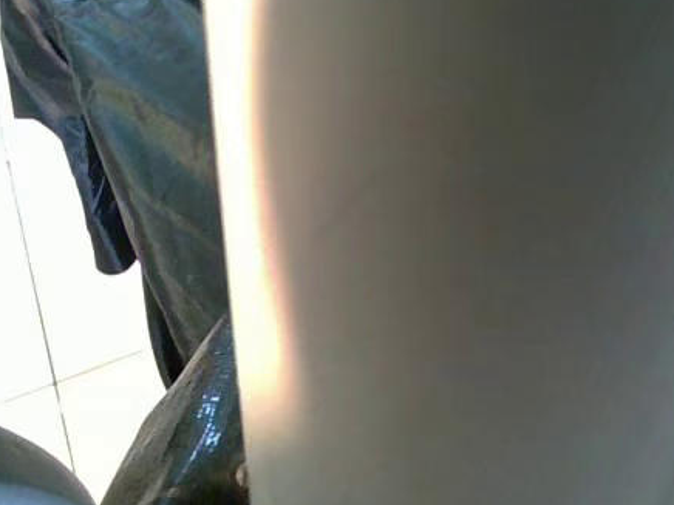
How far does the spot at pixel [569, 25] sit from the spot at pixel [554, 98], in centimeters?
roughly 0.5 centimeters

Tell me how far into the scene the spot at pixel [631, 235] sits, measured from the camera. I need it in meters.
roughly 0.045 meters

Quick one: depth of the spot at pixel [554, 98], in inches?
roughly 1.6 inches

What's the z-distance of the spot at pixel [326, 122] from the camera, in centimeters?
roughly 4.6 centimeters

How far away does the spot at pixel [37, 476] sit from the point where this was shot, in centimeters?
roughly 36.7 centimeters

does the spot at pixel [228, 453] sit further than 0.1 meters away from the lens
nope

